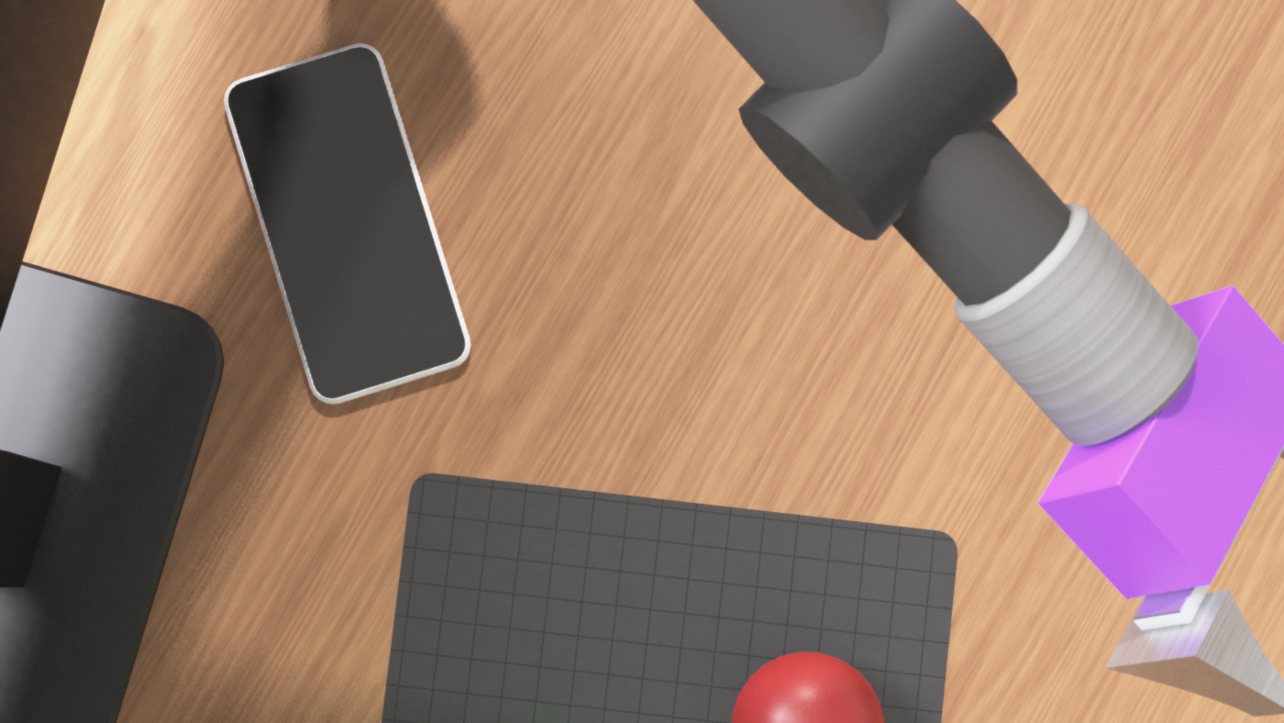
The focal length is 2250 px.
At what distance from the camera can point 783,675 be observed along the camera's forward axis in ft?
3.110

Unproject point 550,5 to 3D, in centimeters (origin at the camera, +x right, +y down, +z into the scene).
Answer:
(-4.2, -16.2, 102.5)

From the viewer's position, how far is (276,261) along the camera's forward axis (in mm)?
1003

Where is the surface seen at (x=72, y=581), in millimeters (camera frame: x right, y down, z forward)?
(-249, 96, 987)

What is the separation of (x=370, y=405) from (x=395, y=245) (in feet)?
0.238

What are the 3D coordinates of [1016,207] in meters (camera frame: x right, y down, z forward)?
(0.120, -0.049, 0.718)

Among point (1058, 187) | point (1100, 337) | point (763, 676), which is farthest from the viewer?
point (1058, 187)

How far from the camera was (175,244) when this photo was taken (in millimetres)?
1012

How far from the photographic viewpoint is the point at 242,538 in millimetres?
1000

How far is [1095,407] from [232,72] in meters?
0.462

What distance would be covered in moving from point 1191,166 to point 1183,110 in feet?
0.085

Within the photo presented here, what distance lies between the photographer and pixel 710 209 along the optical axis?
101.7cm

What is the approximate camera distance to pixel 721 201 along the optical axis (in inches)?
40.07

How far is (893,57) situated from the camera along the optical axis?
27.48 inches

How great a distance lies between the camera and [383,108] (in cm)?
101.1

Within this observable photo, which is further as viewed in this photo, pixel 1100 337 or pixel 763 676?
pixel 763 676

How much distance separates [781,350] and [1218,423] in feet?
0.956

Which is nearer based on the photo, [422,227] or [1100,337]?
[1100,337]

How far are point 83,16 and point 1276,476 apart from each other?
0.556 metres

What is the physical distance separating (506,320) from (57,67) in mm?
226

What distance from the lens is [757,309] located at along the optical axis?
1.013 metres

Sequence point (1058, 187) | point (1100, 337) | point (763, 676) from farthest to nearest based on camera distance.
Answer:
point (1058, 187) → point (763, 676) → point (1100, 337)
